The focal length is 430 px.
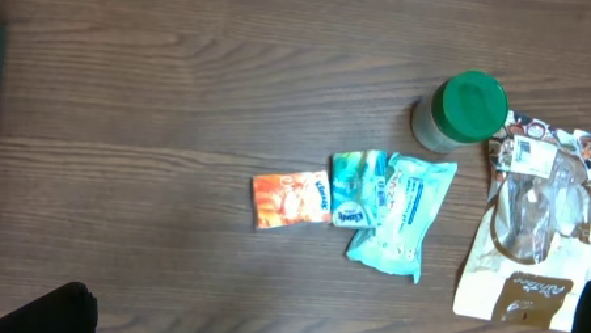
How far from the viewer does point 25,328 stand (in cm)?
7.4

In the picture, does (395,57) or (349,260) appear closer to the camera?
(349,260)

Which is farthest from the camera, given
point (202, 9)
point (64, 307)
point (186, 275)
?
point (202, 9)

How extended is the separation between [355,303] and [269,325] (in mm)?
89

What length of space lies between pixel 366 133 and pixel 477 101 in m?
0.121

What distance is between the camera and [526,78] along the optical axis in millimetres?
482

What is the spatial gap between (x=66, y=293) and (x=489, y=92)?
387 millimetres

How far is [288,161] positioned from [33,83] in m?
0.266

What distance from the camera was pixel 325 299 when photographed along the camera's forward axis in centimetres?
43.2

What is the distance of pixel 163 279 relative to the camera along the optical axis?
16.63 inches

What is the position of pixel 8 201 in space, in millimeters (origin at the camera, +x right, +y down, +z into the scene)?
(-273, 33, 420)

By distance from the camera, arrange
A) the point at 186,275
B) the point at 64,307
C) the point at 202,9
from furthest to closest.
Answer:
the point at 202,9 > the point at 186,275 > the point at 64,307

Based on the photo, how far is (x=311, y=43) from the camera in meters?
0.465

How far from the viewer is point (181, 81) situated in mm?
448

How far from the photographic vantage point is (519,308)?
439 mm

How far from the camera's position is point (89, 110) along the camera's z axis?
1.433ft

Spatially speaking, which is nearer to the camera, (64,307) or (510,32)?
(64,307)

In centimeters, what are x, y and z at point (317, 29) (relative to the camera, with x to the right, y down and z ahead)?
(2.5, -15.2, 46.8)

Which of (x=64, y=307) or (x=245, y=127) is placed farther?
(x=245, y=127)

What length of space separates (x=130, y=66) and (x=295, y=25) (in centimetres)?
17.9

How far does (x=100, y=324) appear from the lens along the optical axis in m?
0.095

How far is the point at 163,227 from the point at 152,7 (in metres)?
0.232

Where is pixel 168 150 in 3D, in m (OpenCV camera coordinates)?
(-0.128, -0.017, 0.438)
